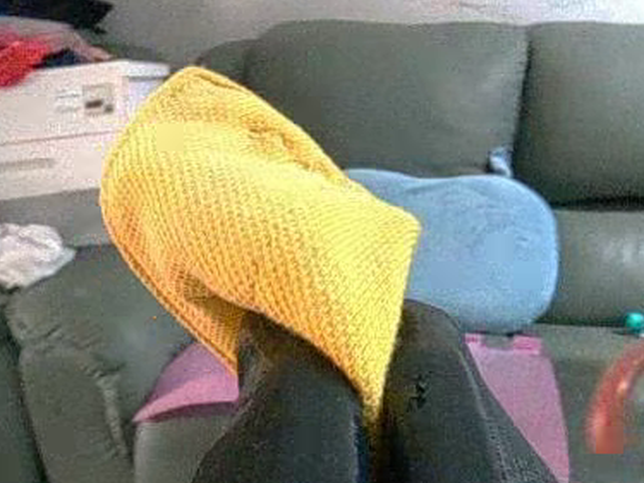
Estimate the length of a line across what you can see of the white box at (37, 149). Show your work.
Actual size ≈ 22.5 cm
Edge pixels: (31, 73), (44, 224)
Size in the image = √((44 - 31)² + (224 - 73)²) = 152 px
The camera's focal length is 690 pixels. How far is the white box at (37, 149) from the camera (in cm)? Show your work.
Distance = focal length × actual size / size in the image = 690 × 22.5 / 152 = 102.1 cm
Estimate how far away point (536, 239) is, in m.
1.182
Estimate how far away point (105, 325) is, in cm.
96.0
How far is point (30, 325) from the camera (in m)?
0.973
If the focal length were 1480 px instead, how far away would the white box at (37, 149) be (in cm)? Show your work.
Distance = focal length × actual size / size in the image = 1480 × 22.5 / 152 = 219.1 cm
